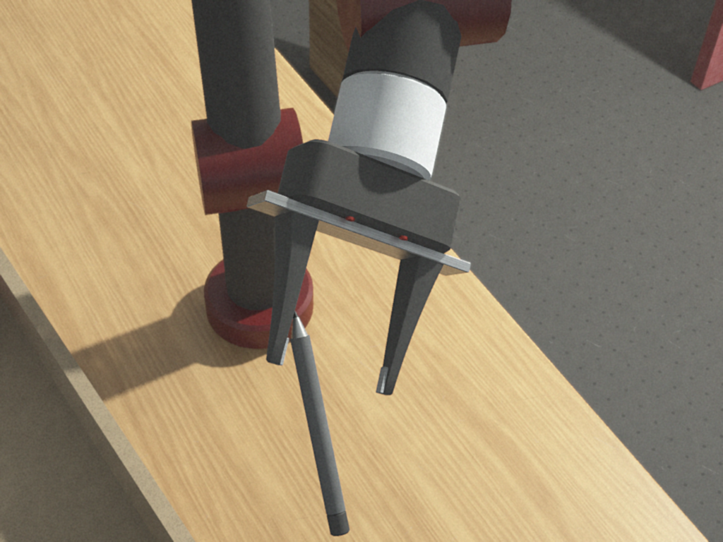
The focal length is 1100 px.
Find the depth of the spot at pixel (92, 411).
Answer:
about 905 mm
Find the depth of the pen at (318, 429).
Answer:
about 576 mm
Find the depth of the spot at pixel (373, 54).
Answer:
about 599 mm
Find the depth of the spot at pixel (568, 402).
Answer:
about 1012 mm
